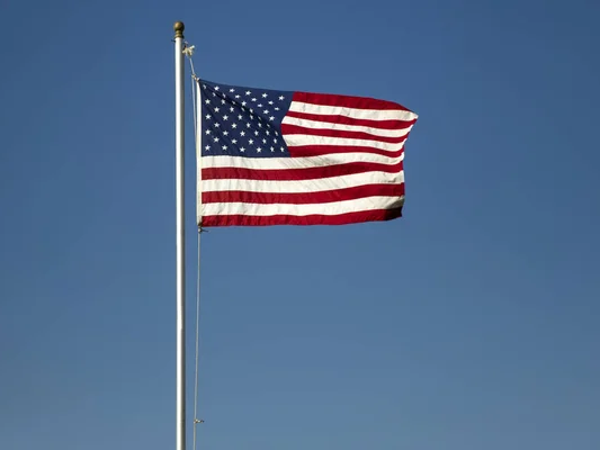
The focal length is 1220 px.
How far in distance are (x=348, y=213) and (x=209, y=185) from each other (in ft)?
11.0

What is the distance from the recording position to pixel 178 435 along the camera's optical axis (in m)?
24.2

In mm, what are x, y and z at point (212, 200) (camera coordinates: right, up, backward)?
(-1892, 522, -26401)

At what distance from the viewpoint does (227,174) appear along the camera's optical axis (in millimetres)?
26756

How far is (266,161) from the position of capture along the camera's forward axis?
27261 millimetres

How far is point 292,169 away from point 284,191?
64 centimetres

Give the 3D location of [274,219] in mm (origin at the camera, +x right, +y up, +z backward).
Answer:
(-568, 111, -26853)

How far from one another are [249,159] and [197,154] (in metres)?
1.19

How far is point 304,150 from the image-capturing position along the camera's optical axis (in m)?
27.9

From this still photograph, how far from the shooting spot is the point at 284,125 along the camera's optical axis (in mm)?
27897

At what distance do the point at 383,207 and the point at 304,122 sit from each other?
269 cm

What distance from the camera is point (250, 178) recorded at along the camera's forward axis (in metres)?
27.0

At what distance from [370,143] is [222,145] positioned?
3732mm

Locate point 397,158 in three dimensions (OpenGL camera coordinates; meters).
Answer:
(2.28, 1.56, -28.52)

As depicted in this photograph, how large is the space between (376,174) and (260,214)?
3123 millimetres

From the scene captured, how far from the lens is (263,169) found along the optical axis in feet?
89.2

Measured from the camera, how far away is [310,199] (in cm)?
2737

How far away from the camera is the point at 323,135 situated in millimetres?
28277
